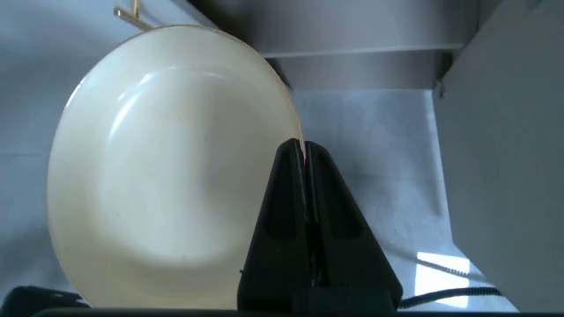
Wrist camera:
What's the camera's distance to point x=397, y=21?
approximately 47.3 cm
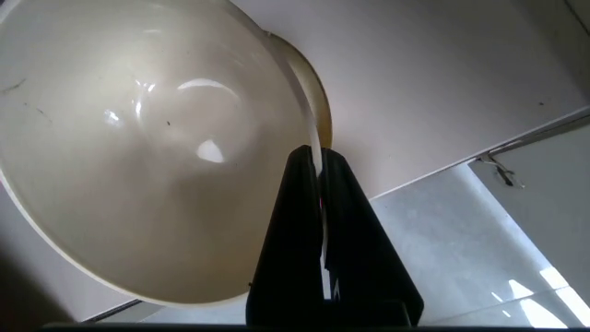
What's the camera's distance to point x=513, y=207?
approximately 39.6 cm
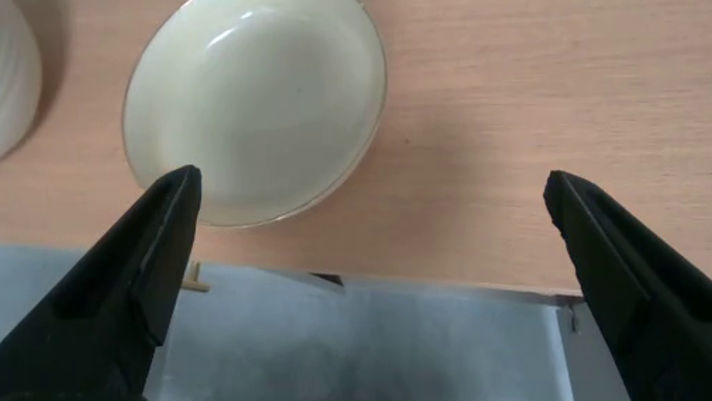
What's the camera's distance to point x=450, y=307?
approximately 94.7 cm
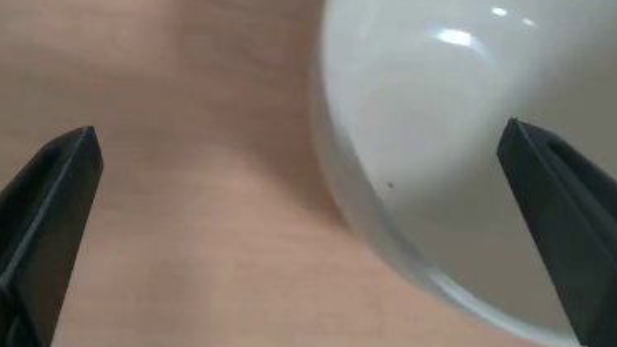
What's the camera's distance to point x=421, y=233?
approximately 20.4 cm
